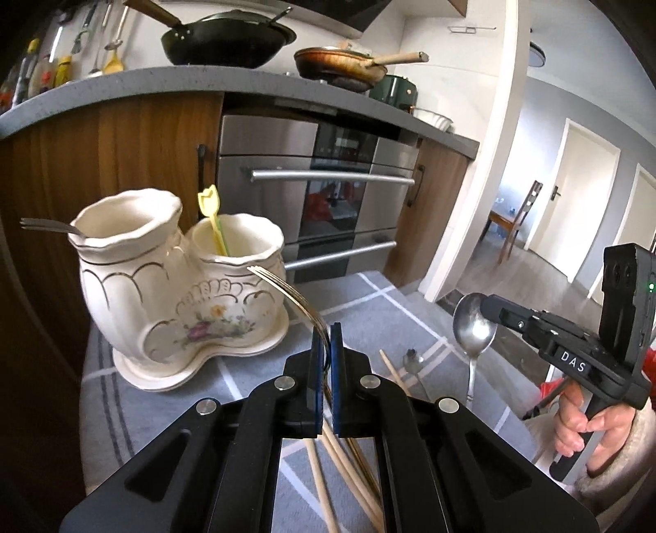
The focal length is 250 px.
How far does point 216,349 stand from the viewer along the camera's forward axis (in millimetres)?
204

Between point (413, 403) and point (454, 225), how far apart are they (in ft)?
3.872

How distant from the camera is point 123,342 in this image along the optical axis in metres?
0.122

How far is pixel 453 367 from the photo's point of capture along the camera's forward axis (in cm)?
26.4

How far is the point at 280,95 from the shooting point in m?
0.353

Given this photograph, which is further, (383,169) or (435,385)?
(383,169)

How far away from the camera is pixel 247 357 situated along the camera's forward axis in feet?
0.756

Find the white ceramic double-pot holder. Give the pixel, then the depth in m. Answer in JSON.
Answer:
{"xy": [176, 295], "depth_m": 0.141}

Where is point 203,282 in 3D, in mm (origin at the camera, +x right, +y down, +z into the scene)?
(-87, 8, 161)

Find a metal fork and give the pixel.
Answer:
(283, 287)

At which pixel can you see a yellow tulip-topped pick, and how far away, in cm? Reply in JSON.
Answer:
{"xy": [213, 217], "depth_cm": 20.0}

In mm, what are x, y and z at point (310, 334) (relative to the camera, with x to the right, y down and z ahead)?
(-20, 71, 275)

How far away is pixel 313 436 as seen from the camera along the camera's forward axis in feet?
0.220

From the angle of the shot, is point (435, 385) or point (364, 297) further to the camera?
point (364, 297)

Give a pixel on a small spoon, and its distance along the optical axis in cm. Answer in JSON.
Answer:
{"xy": [412, 361], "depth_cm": 26.5}

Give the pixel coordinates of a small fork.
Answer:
(49, 226)

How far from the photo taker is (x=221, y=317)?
0.176 metres

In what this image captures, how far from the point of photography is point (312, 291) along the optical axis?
0.339 meters

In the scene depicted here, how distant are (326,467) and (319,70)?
2.919 ft

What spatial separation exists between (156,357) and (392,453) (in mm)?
170

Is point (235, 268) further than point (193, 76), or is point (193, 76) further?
point (193, 76)

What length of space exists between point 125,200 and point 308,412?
19.2 centimetres
